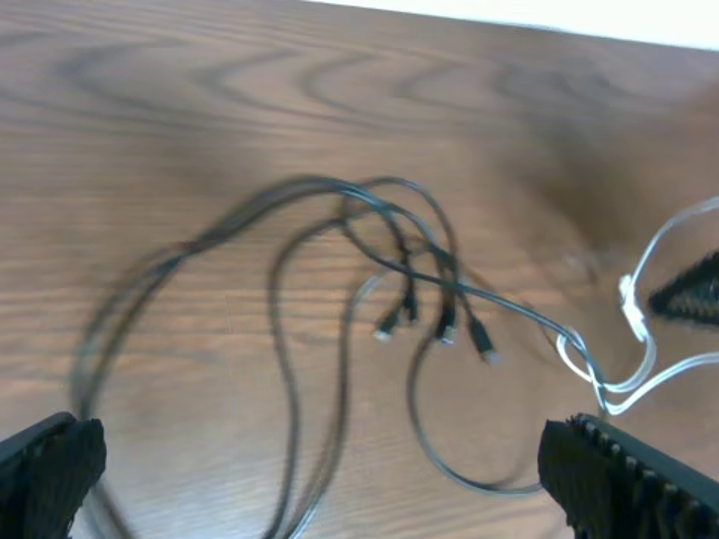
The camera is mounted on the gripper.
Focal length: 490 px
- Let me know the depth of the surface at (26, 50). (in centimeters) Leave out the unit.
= 37.0
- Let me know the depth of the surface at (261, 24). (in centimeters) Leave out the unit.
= 46.8
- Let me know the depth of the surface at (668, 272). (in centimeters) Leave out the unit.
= 59.6
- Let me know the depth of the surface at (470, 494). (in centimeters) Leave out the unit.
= 41.4
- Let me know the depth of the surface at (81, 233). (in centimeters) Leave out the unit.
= 34.8
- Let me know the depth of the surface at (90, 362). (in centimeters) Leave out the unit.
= 32.7
